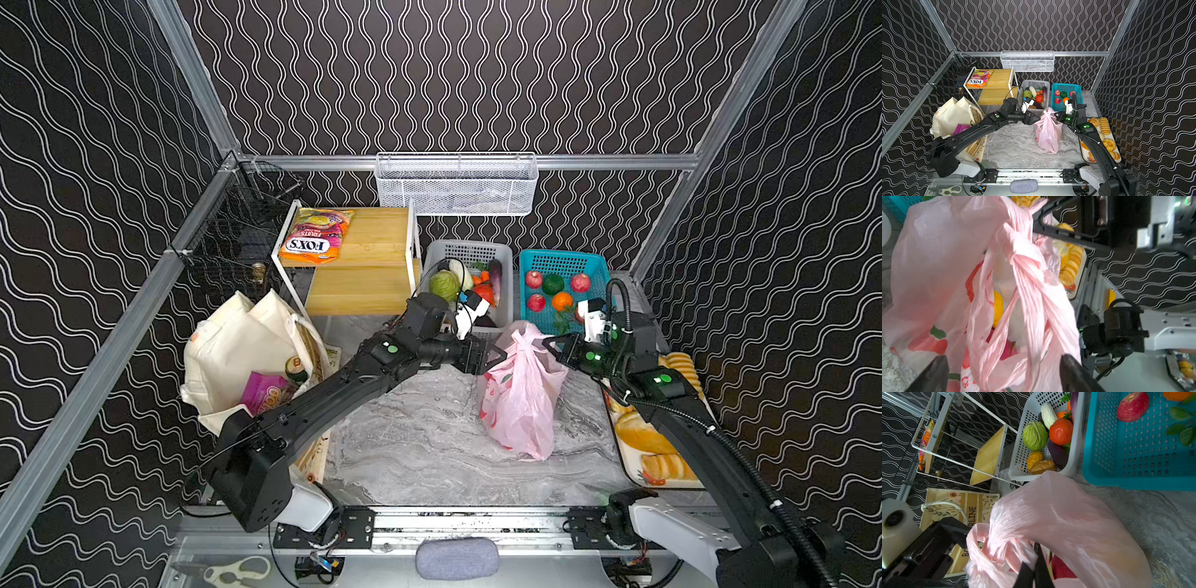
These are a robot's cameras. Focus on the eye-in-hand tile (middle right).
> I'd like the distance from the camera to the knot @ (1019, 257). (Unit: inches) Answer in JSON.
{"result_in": 4.1}
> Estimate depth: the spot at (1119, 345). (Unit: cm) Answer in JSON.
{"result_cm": 40.5}
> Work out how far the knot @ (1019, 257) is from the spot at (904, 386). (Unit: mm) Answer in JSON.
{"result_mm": 270}
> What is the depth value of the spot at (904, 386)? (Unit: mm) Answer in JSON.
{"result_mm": 235}
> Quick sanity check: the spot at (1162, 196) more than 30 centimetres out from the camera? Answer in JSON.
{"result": false}
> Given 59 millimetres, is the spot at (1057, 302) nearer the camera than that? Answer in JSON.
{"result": false}
